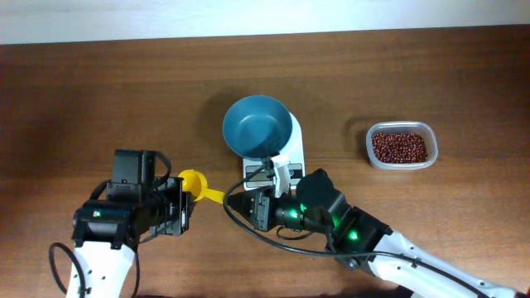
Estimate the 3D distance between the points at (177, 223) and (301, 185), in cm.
23.8
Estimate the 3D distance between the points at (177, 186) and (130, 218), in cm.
16.9
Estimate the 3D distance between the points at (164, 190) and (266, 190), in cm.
17.7
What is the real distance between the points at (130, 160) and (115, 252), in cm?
13.9
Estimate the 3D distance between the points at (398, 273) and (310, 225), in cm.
15.3
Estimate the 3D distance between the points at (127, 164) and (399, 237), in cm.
40.4
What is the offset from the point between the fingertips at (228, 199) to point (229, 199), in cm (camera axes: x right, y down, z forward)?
0.2, 0.0, -1.0
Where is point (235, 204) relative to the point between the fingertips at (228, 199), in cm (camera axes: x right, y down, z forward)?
1.4, 0.8, -1.7
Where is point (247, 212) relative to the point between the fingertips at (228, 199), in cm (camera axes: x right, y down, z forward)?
3.5, 2.0, -2.6
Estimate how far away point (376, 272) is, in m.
0.549
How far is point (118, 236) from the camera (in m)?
0.473
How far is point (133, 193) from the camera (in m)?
0.545
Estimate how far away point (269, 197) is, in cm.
61.5
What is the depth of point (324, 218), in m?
0.568
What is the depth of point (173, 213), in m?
0.642
